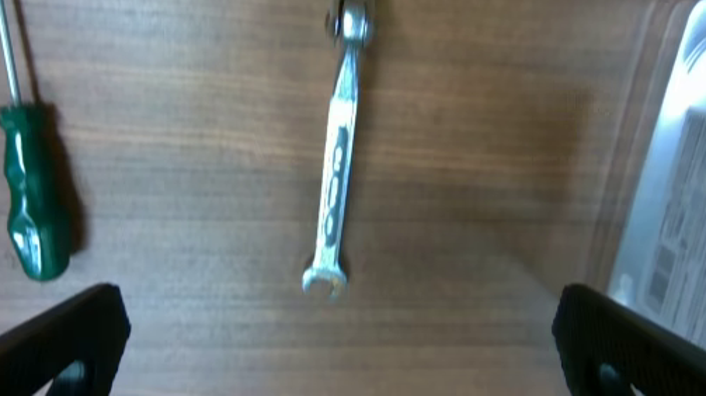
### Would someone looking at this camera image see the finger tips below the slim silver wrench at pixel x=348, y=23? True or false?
true

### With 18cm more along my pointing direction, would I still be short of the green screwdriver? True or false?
false

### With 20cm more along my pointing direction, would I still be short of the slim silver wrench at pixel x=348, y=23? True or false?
false

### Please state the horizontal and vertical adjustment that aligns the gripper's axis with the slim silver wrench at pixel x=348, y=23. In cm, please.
right 0.2cm and up 4.2cm

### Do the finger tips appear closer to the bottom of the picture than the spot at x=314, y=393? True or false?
false

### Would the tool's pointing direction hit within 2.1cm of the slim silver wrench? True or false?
false

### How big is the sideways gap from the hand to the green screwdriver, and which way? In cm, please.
left 12.0cm

